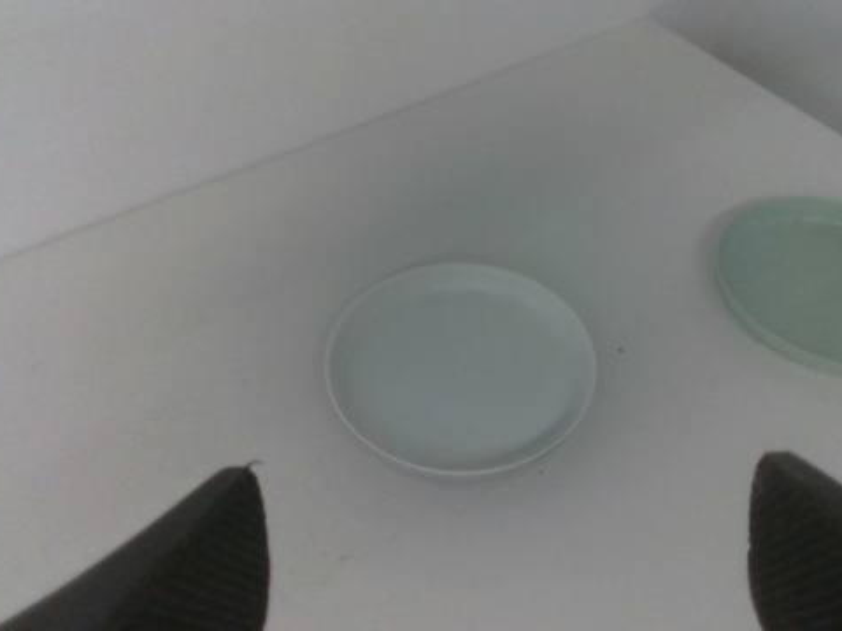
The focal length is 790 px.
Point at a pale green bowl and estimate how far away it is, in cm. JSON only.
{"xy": [834, 283], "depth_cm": 63.7}
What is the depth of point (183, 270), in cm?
62.2
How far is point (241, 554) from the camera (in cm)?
10.7
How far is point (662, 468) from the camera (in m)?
0.520
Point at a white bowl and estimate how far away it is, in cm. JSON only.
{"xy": [462, 367], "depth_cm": 56.7}
